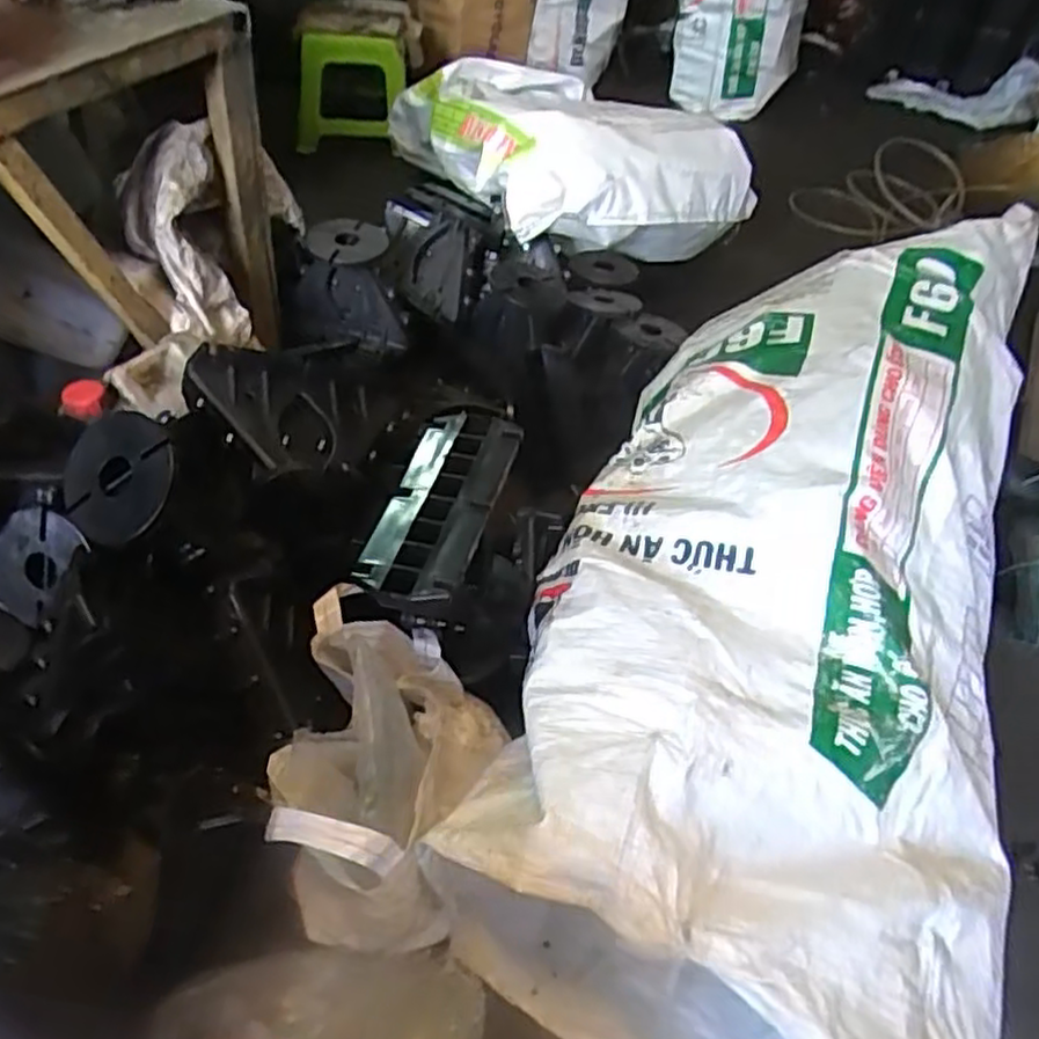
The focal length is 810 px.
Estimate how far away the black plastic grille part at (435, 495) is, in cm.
71.9
